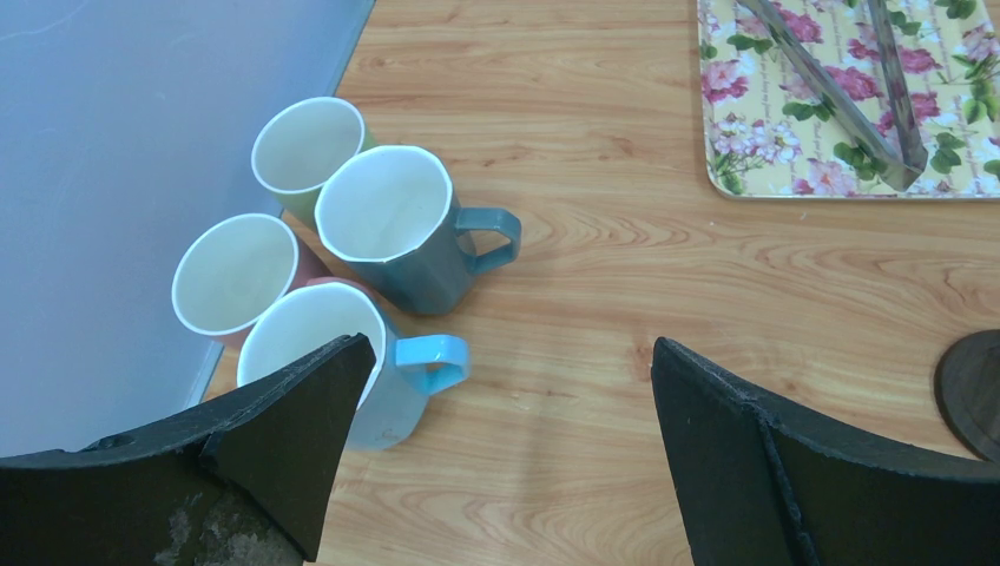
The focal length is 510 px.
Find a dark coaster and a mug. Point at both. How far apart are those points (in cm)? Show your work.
Dark coaster: pixel (967, 377), depth ~ 30.2 cm
Mug: pixel (394, 223), depth ~ 35.3 cm
Offset in the image plane ~ 36.8 cm
Depth offset = 35.3 - 30.2 = 5.1 cm
Distance = sqrt(offset in the image plane**2 + depth offset**2) = sqrt(36.8**2 + 5.1**2) = 37.2 cm
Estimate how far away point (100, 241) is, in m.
0.354
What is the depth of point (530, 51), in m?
0.483
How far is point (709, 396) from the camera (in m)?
0.107
